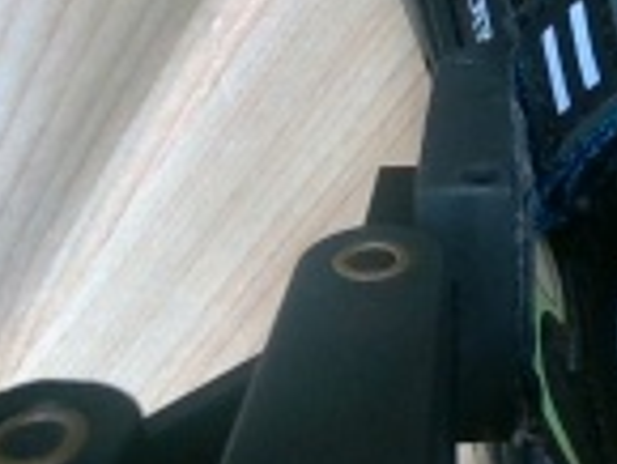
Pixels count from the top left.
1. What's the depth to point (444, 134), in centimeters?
9.0 cm
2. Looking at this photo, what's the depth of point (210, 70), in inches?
7.4 in
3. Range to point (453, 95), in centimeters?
9.7 cm
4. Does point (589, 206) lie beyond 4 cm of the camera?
yes
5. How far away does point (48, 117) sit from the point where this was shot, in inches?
7.6 in
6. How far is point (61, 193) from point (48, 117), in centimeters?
1.5 cm
